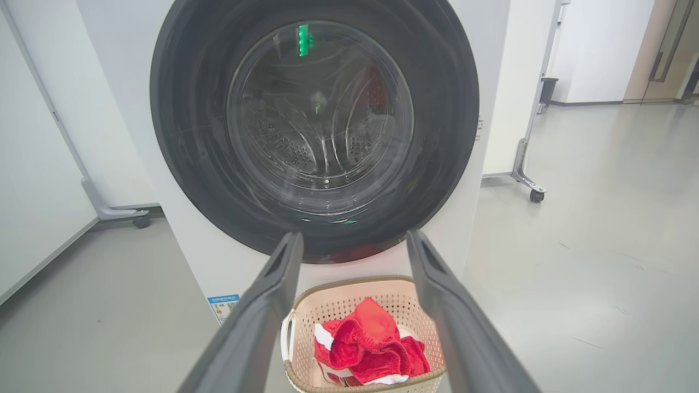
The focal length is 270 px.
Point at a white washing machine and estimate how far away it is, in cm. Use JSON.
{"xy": [302, 102], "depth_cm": 42.8}
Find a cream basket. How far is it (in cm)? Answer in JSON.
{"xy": [326, 303], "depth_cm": 52.8}
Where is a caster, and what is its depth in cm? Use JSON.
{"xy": [535, 195], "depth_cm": 103.4}
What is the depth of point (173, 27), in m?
0.290
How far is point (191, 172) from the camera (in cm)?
37.6
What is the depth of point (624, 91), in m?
2.609
